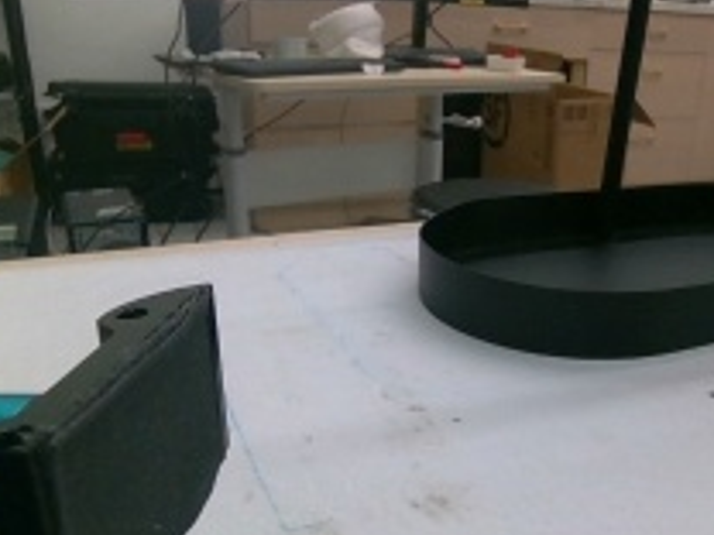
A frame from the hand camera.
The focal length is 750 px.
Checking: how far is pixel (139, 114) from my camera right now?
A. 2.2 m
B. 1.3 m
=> A. 2.2 m
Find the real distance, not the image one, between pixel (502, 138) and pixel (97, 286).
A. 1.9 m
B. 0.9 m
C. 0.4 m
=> A. 1.9 m
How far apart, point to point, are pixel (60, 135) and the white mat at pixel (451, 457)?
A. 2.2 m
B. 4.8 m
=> A. 2.2 m
